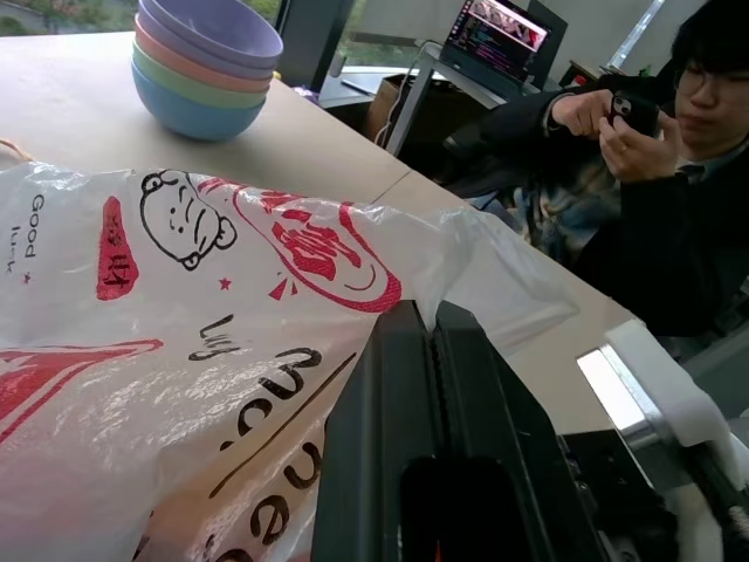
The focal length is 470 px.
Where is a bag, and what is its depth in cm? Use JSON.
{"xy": [189, 319], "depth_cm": 13.5}
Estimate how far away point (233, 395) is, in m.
0.10
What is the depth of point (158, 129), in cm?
43.8
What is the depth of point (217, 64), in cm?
37.6
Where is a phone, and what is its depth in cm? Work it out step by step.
Position in the image: (638, 111)
Endpoints: (612, 105), (657, 120)
Apparent size = sqrt((657 - 612)^2 + (120 - 105)^2) = 47 px
True size ≈ 5.8 cm
Distance = focal length * true size / apparent size = 470 * 5.8 / 47 = 58.0 cm
